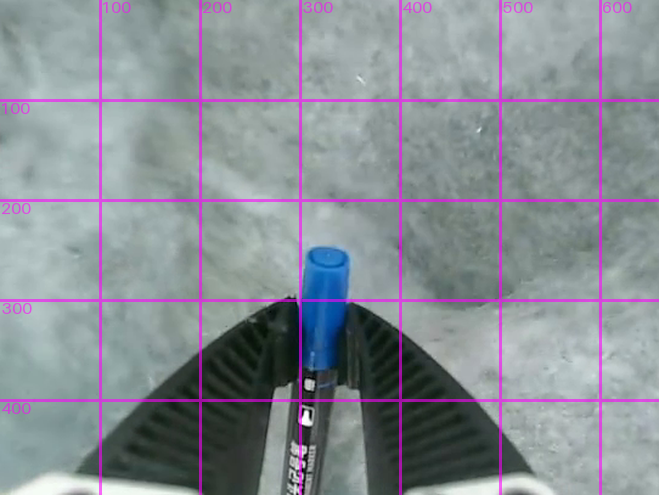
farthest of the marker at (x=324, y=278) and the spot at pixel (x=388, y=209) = spot at pixel (x=388, y=209)
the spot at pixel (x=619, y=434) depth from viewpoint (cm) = 15.8
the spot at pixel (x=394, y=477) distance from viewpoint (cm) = 8.4
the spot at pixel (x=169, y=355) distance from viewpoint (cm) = 17.6
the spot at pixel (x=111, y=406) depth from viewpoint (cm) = 18.4
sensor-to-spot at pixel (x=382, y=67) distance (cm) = 14.4
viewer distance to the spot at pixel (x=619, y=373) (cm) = 15.4
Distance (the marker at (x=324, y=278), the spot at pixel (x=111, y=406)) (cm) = 10.3
